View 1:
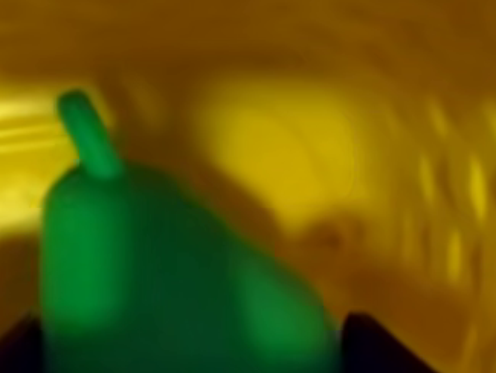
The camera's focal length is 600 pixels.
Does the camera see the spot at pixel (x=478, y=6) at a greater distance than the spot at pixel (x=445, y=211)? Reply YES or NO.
NO
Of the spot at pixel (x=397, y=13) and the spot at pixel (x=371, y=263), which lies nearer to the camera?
The spot at pixel (x=397, y=13) is the nearer one.
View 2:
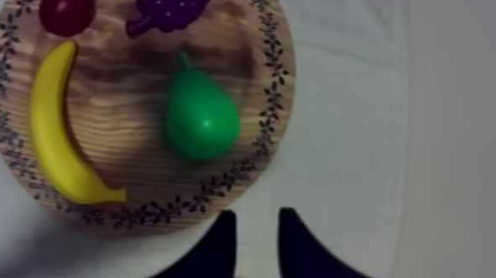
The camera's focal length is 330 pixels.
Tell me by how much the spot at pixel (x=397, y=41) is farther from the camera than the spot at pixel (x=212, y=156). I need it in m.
Depth difference is 0.120 m.
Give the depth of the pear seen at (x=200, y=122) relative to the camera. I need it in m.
About 0.248 m.
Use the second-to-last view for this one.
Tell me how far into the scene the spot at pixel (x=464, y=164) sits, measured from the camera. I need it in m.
Around 0.144 m.
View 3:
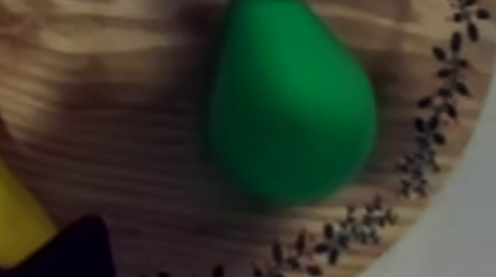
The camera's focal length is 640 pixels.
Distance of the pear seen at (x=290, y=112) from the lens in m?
About 0.210 m.
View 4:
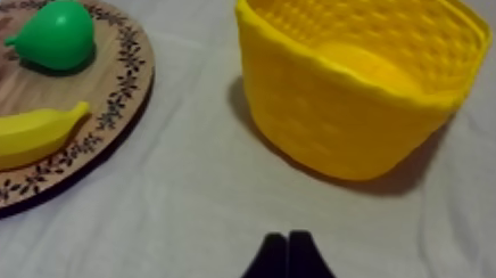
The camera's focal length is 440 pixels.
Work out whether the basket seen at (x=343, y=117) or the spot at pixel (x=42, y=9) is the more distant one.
It's the spot at pixel (x=42, y=9).
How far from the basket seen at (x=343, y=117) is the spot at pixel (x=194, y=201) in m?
approx 0.119 m
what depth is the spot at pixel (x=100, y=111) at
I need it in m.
About 0.343 m.
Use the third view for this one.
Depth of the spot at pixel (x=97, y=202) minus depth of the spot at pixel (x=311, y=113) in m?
Looks like 0.044 m.
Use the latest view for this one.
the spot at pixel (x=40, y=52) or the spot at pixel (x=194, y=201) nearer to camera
The spot at pixel (x=194, y=201) is closer to the camera.
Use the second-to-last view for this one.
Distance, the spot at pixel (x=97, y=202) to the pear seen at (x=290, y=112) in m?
Best guess: 0.093 m.
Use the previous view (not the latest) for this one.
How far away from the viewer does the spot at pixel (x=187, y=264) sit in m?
Somewhere near 0.259 m.
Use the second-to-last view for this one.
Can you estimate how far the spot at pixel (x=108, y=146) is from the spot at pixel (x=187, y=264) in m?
Roughly 0.057 m.
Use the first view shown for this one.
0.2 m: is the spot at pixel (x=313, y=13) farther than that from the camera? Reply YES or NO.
NO
